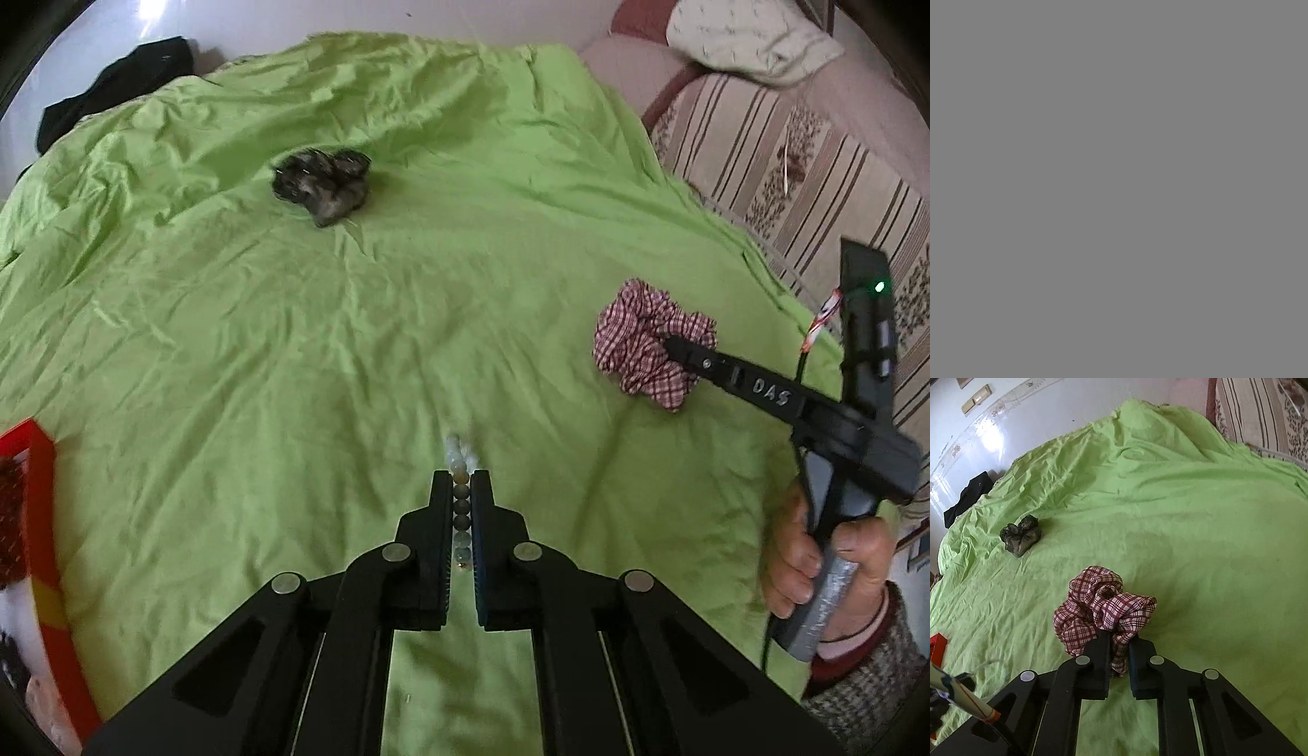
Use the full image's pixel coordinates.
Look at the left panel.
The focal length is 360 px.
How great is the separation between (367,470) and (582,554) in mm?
108

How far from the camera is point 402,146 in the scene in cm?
34.3

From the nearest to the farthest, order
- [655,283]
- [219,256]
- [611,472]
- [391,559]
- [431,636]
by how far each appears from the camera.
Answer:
[391,559] < [431,636] < [611,472] < [219,256] < [655,283]

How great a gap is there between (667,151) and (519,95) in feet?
0.935

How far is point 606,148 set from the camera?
1.211 feet

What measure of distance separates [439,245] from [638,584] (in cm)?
27.6

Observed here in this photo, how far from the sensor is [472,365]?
209 millimetres

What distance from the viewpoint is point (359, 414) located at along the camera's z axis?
17.6 cm

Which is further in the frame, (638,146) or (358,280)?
(638,146)

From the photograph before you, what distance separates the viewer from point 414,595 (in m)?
0.068

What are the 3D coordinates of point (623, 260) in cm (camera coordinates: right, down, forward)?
(15.5, -12.4, 30.6)

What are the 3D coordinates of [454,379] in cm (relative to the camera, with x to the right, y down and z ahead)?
(-0.5, -0.5, 20.1)

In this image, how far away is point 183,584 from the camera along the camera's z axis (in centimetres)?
10.7

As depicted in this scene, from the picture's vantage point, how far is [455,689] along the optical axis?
10.5cm

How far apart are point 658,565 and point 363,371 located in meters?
0.188

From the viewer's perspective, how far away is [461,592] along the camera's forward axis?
13.4 cm

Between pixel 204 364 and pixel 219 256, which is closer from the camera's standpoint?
pixel 204 364
